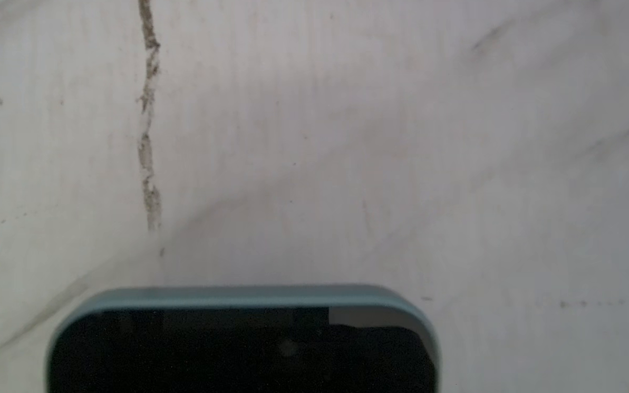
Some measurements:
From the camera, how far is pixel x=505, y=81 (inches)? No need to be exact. Approximately 5 in
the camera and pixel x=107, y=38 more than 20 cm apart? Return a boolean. False
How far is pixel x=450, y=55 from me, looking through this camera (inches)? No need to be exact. Approximately 5 in
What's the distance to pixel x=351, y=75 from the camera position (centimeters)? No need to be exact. Approximately 11 cm
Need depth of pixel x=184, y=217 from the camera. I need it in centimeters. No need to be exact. Approximately 10 cm
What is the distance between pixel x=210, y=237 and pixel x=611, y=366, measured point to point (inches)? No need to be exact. Approximately 5 in
